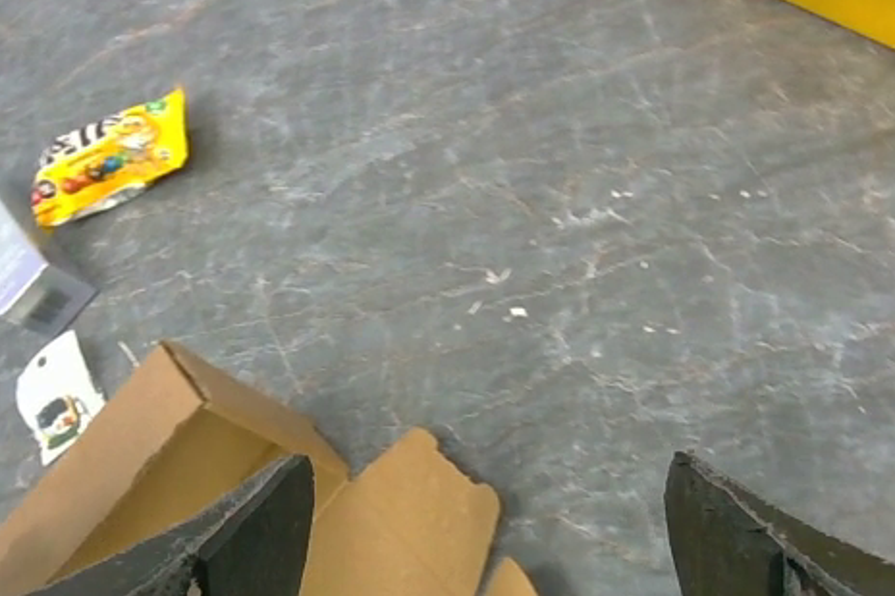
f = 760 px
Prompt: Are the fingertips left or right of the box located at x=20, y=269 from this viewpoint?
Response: Right

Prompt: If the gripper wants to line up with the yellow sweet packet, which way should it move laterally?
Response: Left

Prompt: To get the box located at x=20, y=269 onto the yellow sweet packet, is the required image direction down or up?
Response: Up

